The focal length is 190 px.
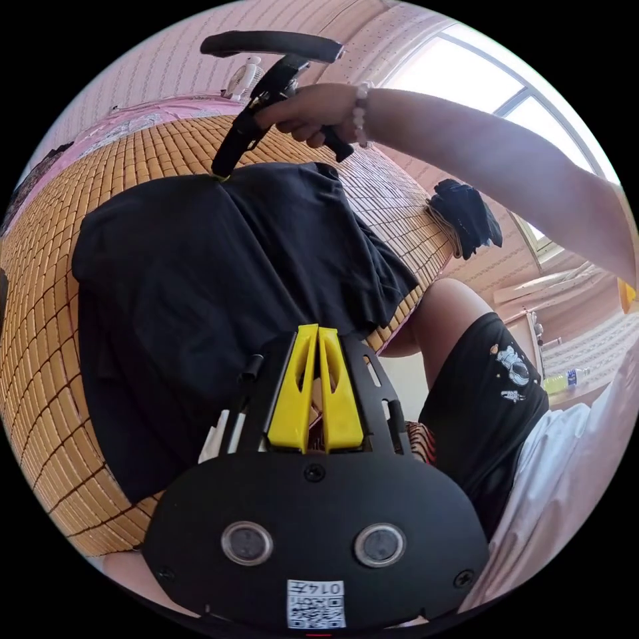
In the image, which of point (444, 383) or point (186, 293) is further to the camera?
point (444, 383)

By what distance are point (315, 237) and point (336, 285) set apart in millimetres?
62

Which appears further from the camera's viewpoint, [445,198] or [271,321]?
[445,198]

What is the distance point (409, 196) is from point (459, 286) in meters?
0.392

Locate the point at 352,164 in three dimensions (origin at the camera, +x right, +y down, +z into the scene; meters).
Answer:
(0.082, -0.445, 0.402)

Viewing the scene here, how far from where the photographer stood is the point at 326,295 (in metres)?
0.182

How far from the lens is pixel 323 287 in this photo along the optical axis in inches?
7.27

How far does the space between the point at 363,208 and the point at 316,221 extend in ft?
0.519

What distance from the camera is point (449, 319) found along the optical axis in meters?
0.268

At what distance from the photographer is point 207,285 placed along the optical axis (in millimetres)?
133

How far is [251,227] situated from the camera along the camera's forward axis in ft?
0.546

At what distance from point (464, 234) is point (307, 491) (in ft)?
2.245

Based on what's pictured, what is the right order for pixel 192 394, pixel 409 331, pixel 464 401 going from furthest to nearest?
pixel 409 331
pixel 464 401
pixel 192 394

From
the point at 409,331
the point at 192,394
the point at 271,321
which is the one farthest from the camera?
the point at 409,331

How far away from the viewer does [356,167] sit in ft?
1.323

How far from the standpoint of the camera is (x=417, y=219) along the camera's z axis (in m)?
0.419

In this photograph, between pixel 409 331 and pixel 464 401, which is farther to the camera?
pixel 409 331

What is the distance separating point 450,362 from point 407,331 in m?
0.130

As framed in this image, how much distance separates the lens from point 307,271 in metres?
0.180

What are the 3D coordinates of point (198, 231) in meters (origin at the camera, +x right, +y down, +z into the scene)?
(-0.113, -0.085, 0.136)

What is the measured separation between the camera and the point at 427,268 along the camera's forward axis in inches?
12.86

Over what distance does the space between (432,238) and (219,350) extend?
52.1cm

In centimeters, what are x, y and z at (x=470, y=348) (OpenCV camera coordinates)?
(21.5, 3.3, 22.1)
